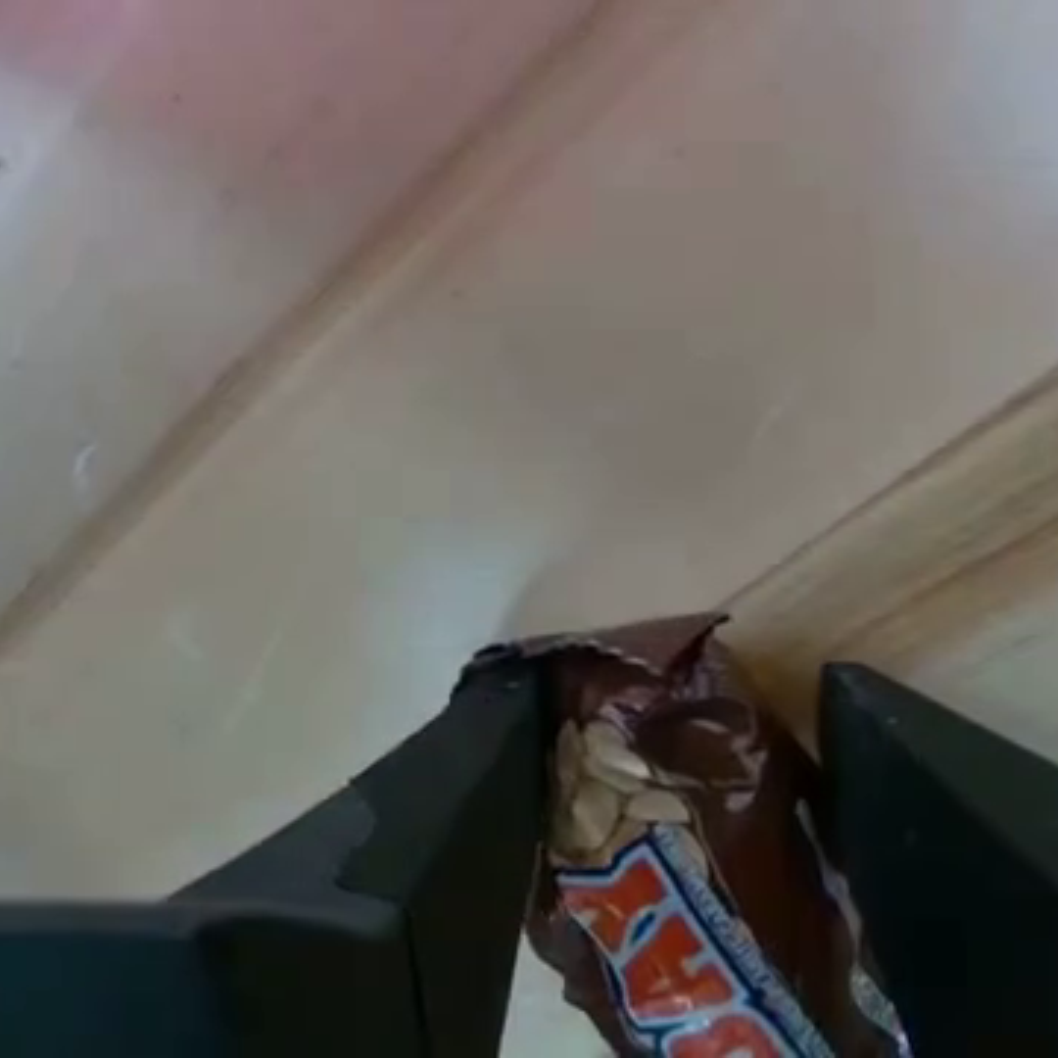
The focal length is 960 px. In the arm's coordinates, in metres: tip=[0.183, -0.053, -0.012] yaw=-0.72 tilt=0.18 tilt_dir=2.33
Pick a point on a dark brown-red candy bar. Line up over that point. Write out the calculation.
Dark brown-red candy bar: at (692, 924)
Where the gripper would land: (687, 704)
Error right in the image ≈ 0.003 m
Error up in the image ≈ -0.014 m
Image right, in the arm's axes = (cos(yaw), sin(yaw)) = (cos(-0.72), sin(-0.72)) = (0.752, -0.659)
Image up, in the arm's axes = (-sin(yaw), cos(yaw)) = (0.659, 0.752)
Move = error right · image right + error up · image up = 0.003 · (0.752, -0.659) + (-0.014) · (0.659, 0.752) = (-0.007, -0.013) m
Goal = tip + move = (0.183, -0.053) + (-0.007, -0.013) = (0.176, -0.066) m
Distance to move = √((-0.007)² + (-0.013)²) = 0.015 m
Lined up before moving (within 0.02 m)? 0.015 < 0.02, so yes
